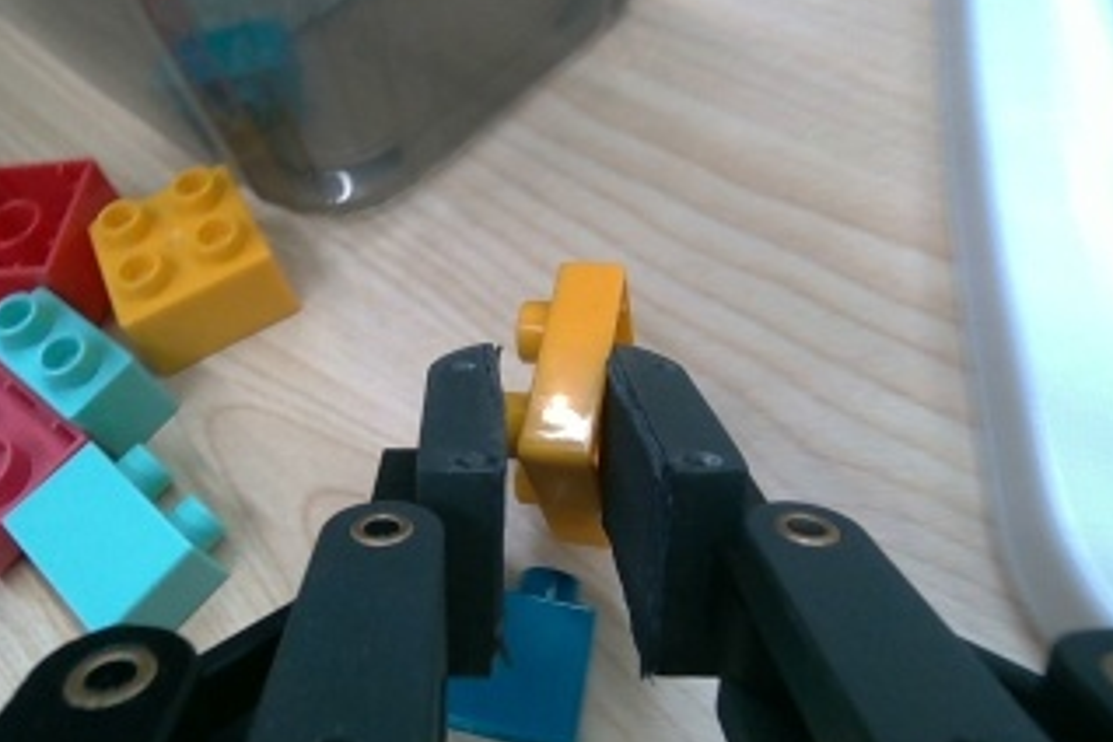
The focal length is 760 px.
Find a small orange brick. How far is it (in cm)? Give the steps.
Location: (575, 355)
Edges: (552, 527), (582, 263)
Apparent span = √((582 − 552)² + (527 − 263)²) = 266 px
Actual span ≈ 3.7 cm
Distance from the camera = focal length × actual span / apparent span = 760 × 3.7 / 266 = 10.6 cm
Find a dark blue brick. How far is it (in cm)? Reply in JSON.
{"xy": [530, 670], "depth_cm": 11.0}
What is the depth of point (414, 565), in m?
0.065
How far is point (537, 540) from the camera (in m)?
0.114
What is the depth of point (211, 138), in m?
0.159
